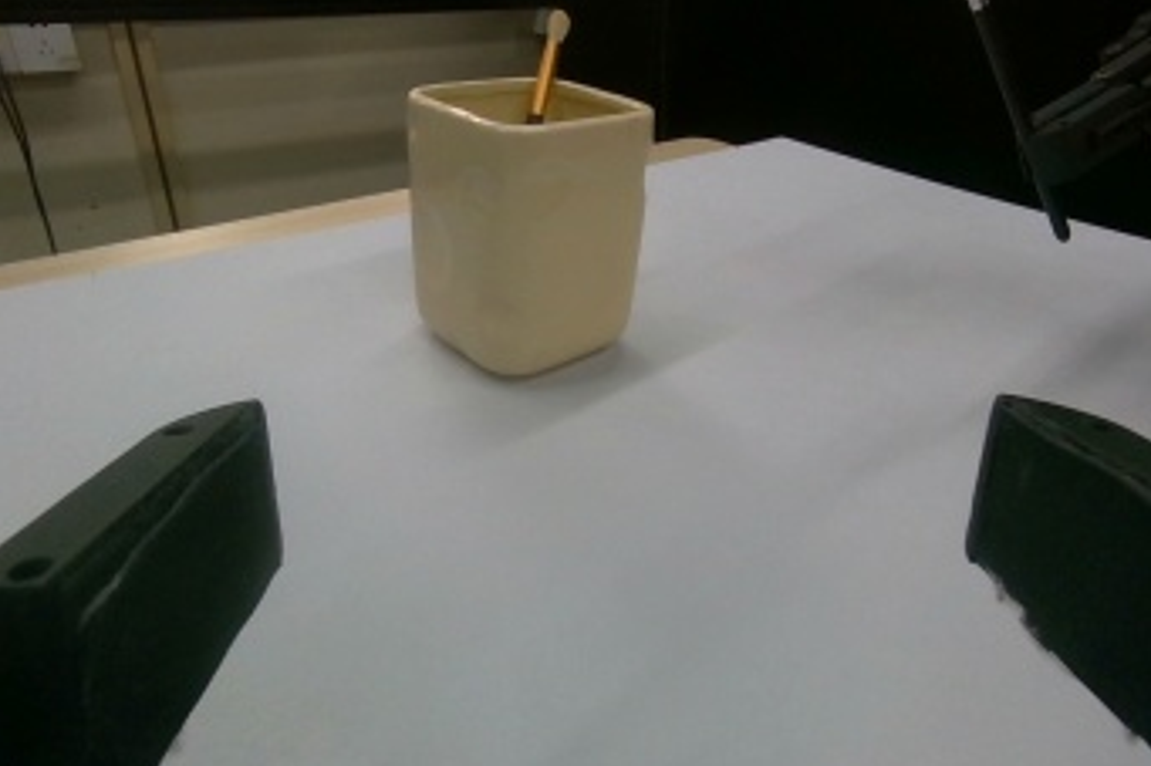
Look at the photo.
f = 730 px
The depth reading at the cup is twenty-seven centimetres.
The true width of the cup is ten centimetres.
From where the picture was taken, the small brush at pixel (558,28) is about thirty-three centimetres away.
